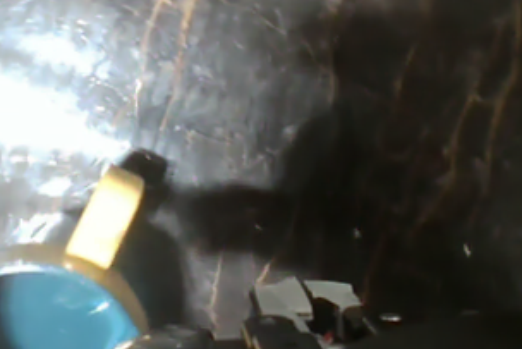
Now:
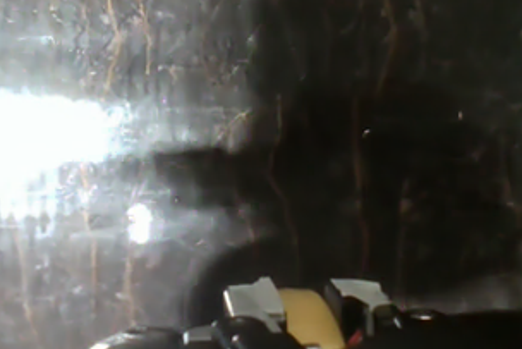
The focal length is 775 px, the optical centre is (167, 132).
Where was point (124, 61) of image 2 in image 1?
[140, 107]
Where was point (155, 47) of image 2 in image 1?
[179, 103]
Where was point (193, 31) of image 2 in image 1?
[227, 100]
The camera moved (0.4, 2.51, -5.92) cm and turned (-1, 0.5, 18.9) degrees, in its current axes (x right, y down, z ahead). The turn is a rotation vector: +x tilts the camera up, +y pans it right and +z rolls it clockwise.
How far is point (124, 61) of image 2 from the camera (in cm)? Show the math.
In image 1: (140, 107)
Lens distortion: small
Without the rotation = (140, 107) rotated by (1, -0.5, -18.9) degrees = (124, 105)
Shift in y = 105 - 61 = 44 px
Pixels from centre = 105 - 132 = -27 px
Depth = (focal length * move down - pixels from centre * move ahead) / shift = (775 * 2.51 - (-27) * (-5.92)) / 44 = (1945.25 - 159.84) / 44 = 1785.41 / 44 = 40.6 cm
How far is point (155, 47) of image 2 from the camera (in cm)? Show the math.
In image 1: (179, 103)
Lens distortion: small
Without the rotation = (179, 103) rotated by (1, -0.5, -18.9) degrees = (160, 88)
Shift in y = 88 - 47 = 41 px
Pixels from centre = 88 - 132 = -44 px
Depth = (focal length * move down - pixels from centre * move ahead) / shift = (775 * 2.51 - (-44) * (-5.92)) / 41 = (1945.25 - 260.48) / 41 = 1684.77 / 41 = 41.1 cm
